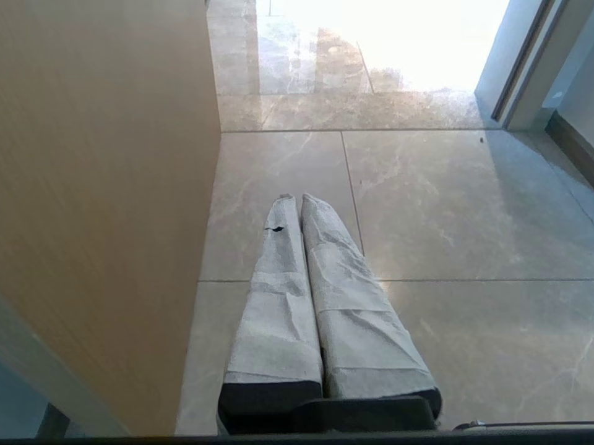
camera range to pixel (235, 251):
99.8 cm
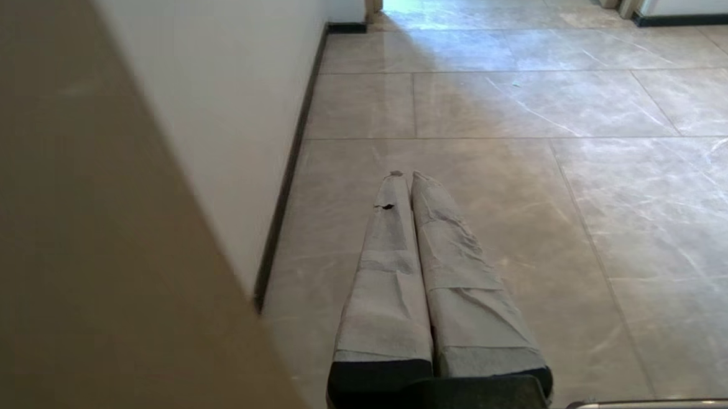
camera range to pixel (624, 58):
154.6 cm
